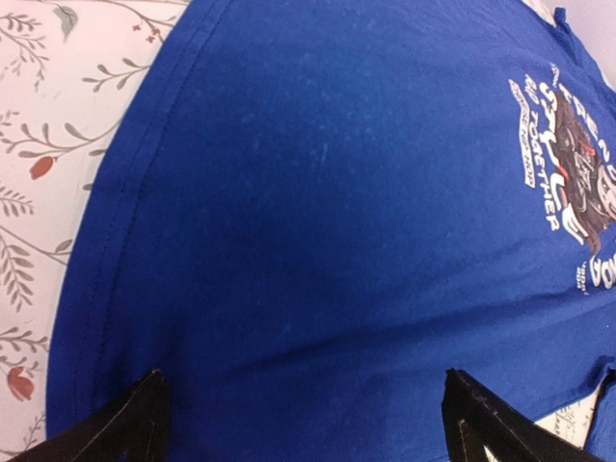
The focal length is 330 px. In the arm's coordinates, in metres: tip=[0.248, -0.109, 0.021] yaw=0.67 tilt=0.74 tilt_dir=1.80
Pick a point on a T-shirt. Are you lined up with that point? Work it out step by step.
T-shirt: pixel (353, 197)
Where the gripper would land if it went straight down: (288, 379)
Offset right in the picture: about 0.027 m
Offset up in the picture: about 0.070 m
Picture right, in the arm's axes = (cos(yaw), sin(yaw)) = (cos(0.67), sin(0.67)) = (0.784, 0.621)
Picture up, in the arm's axes = (-sin(yaw), cos(yaw)) = (-0.621, 0.784)
Move = offset right * picture right + offset up * picture up = 0.027 * (0.784, 0.621) + 0.070 * (-0.621, 0.784) = (-0.022, 0.072) m
Target = tip + move = (0.248, -0.109) + (-0.022, 0.072) = (0.226, -0.037) m
Distance to move = sqrt((-0.022)^2 + 0.072^2) = 0.075 m
Lined up (within 0.02 m)? 0.075 >= 0.02, so no
